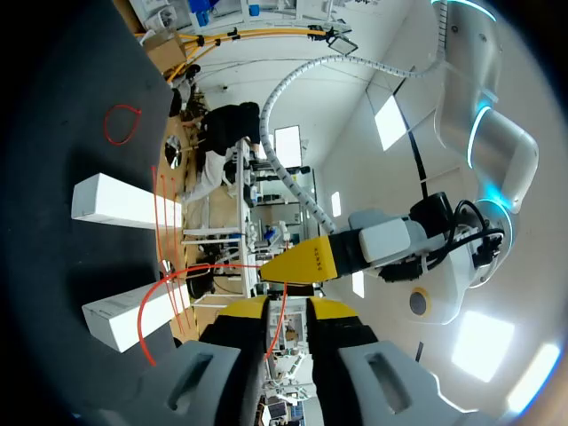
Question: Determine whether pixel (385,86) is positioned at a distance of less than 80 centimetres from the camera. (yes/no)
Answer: no

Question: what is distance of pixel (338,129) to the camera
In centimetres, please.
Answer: Roughly 381.6 centimetres.

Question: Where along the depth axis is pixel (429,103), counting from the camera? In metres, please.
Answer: 1.200 metres.

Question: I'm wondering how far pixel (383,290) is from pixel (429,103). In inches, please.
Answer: ~103.1 inches

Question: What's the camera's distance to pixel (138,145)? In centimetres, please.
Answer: Pixel (138,145) sits about 35.3 centimetres away.

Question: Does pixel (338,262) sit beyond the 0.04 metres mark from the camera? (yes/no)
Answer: yes

